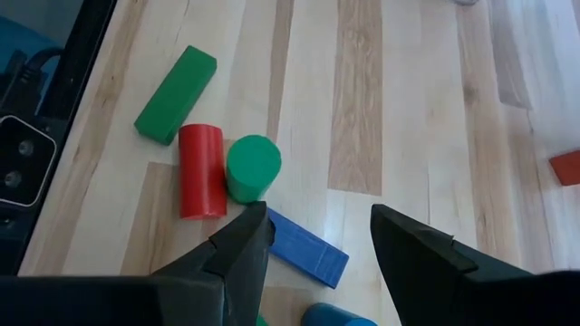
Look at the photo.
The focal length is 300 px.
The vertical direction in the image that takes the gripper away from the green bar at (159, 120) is down.
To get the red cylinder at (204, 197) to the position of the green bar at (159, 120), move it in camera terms 0.037 meters to the left, 0.050 meters up and 0.020 meters forward.
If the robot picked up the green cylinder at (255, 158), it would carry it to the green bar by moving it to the left in the frame.
